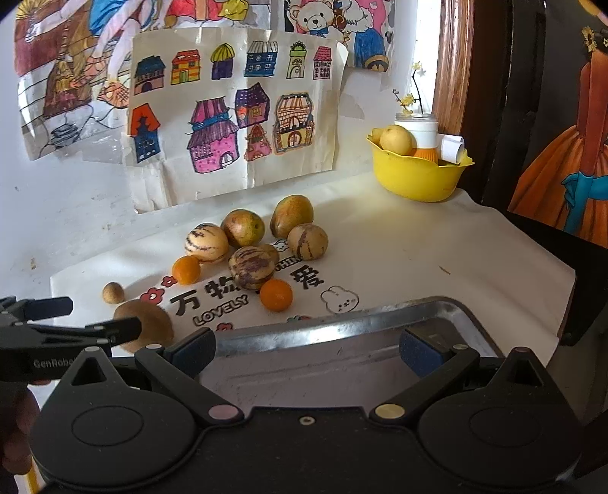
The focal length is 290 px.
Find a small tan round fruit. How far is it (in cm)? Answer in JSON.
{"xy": [307, 241], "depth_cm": 34.3}
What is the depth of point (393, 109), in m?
0.55
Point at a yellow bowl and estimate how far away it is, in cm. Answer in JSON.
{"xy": [417, 179], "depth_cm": 45.0}
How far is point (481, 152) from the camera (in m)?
0.61
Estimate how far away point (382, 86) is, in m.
0.50
